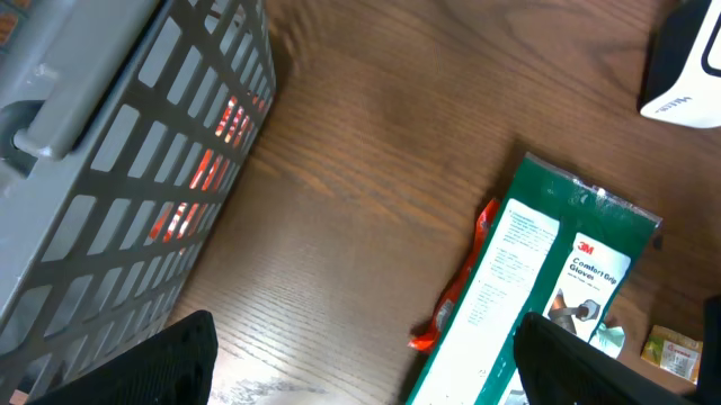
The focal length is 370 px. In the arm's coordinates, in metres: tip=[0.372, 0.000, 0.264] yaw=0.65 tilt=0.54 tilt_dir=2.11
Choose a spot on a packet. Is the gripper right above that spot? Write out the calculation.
Packet: pixel (424, 342)
Spot straight below the gripper: (342, 258)
Offset right in the picture ≈ 0.082 m
Offset up in the picture ≈ -0.081 m
Picture right, in the arm's axes = (cos(yaw), sin(yaw)) = (cos(0.65), sin(0.65)) = (0.796, 0.605)
Picture up, in the arm's axes = (-sin(yaw), cos(yaw)) = (-0.605, 0.796)
Move = offset right × picture right + offset up × picture up = 0.082 × (0.796, 0.605) + (-0.081) × (-0.605, 0.796) = (0.114, -0.015) m
New position = tip + move = (0.372, 0.000) + (0.114, -0.015) = (0.486, -0.015) m
Distance to move = √(0.114² + (-0.015)²) = 0.115 m
Lined up (within 0.02 m)? 0.115 ≥ 0.02, so no
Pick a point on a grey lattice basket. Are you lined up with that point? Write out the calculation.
Grey lattice basket: pixel (108, 209)
Spot straight below the gripper: (342, 258)
Offset right in the picture ≈ -0.100 m
Offset up in the picture ≈ 0.035 m
Picture right, in the arm's axes = (cos(yaw), sin(yaw)) = (cos(0.65), sin(0.65)) = (0.796, 0.605)
Picture up, in the arm's axes = (-sin(yaw), cos(yaw)) = (-0.605, 0.796)
Move = offset right × picture right + offset up × picture up = -0.100 × (0.796, 0.605) + 0.035 × (-0.605, 0.796) = (-0.101, -0.033) m
New position = tip + move = (0.372, 0.000) + (-0.101, -0.033) = (0.271, -0.033) m
Distance to move = √((-0.101)² + (-0.033)²) = 0.106 m
Lined up (within 0.02 m)? 0.106 ≥ 0.02, so no
